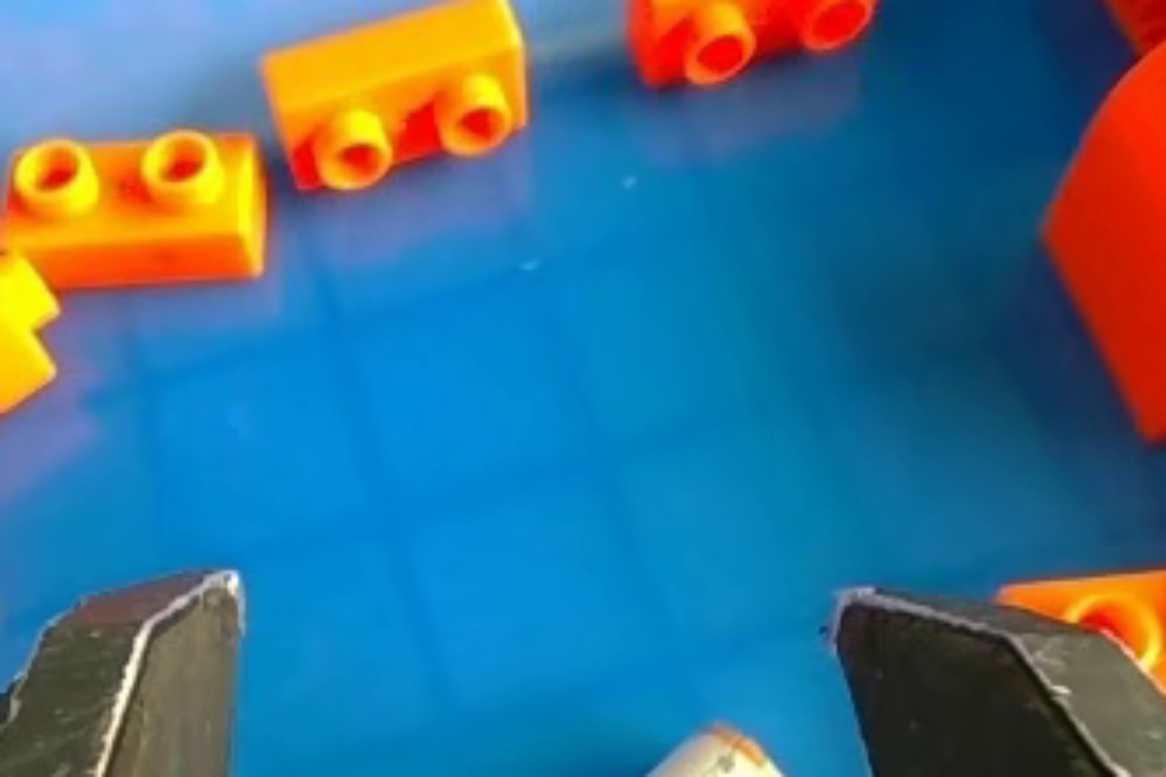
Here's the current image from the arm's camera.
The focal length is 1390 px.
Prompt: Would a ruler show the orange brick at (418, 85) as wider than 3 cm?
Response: nope

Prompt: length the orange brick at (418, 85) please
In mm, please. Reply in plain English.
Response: The longest measurement of the orange brick at (418, 85) is around 31 mm.

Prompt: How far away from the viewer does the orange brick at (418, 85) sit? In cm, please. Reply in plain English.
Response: The z-distance from the camera to the orange brick at (418, 85) is 16.4 cm.

